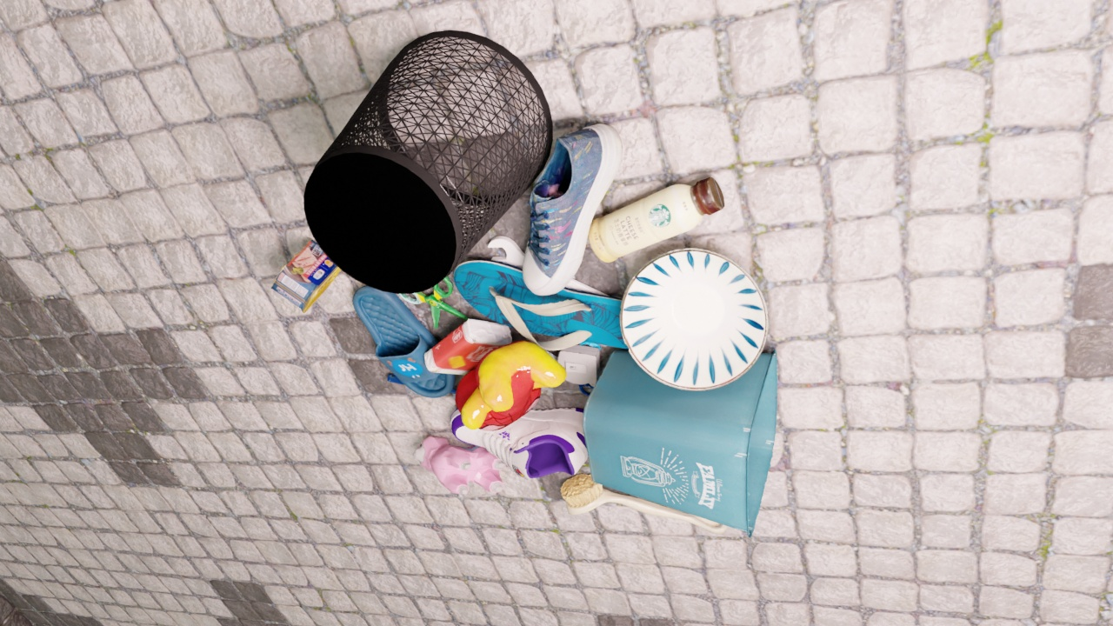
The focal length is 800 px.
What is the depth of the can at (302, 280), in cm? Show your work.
Opposite edges: (322, 250), (282, 296)
True size across the view ~ 8.6 cm
Size in pixels = sqrt((322 - 282)**2 + (296 - 250)**2) = 61 px
Distance = focal length * true size / size in pixels = 800 * 8.6 / 61 = 112.8 cm
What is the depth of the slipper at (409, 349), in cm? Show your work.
Opposite edges: (378, 289), (430, 397)
True size across the view ~ 18.0 cm
Size in pixels = sqrt((430 - 378)**2 + (397 - 289)**2) = 120 px
Distance = focal length * true size / size in pixels = 800 * 18.0 / 120 = 120.0 cm
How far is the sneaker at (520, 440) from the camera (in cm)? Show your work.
Opposite edges: (451, 429), (583, 426)
True size across the view ~ 20.2 cm
Size in pixels = sqrt((583 - 451)**2 + (429 - 426)**2) = 132 px
Distance = focal length * true size / size in pixels = 800 * 20.2 / 132 = 122.4 cm
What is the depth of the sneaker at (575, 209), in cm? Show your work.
Opposite edges: (599, 124), (531, 292)
True size across the view ~ 21.4 cm
Size in pixels = sqrt((599 - 531)**2 + (292 - 124)**2) = 181 px
Distance = focal length * true size / size in pixels = 800 * 21.4 / 181 = 94.6 cm
